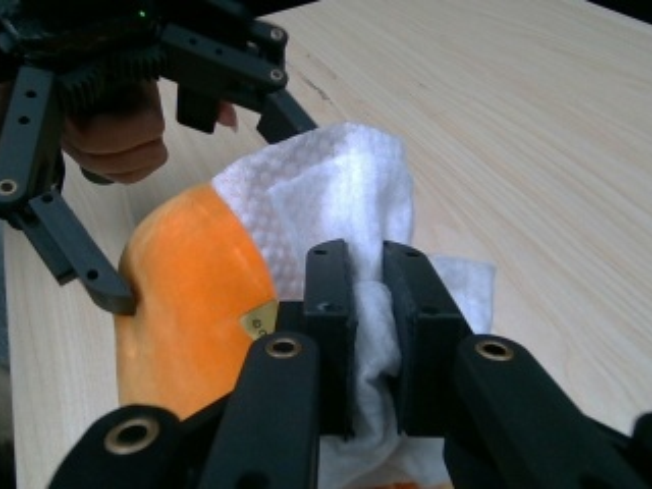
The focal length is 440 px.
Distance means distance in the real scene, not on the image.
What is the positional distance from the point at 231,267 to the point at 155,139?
12.2 cm

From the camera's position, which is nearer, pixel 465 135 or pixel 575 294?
pixel 575 294

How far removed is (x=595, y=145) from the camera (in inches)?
12.59

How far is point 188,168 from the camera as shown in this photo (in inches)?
12.90

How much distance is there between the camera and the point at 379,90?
1.260ft

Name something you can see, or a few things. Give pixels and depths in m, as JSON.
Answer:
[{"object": "orange skin", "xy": [192, 296], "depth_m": 0.108}, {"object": "white wipe", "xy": [335, 184], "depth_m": 0.128}]

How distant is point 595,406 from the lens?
0.198 metres

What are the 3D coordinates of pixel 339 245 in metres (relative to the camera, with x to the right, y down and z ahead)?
(0.003, 0.000, 0.101)

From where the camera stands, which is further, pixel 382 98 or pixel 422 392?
pixel 382 98

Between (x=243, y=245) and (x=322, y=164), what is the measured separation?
0.122 feet

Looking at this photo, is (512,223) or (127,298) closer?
(127,298)

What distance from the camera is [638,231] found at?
0.265m

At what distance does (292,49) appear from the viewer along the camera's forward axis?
0.442 m

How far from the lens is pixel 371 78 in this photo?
1.302 ft

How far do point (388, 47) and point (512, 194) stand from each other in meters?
0.223

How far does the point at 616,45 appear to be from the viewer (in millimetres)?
415

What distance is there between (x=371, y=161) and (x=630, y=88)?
352mm

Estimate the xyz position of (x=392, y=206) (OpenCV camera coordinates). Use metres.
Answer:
(0.019, -0.011, 0.131)
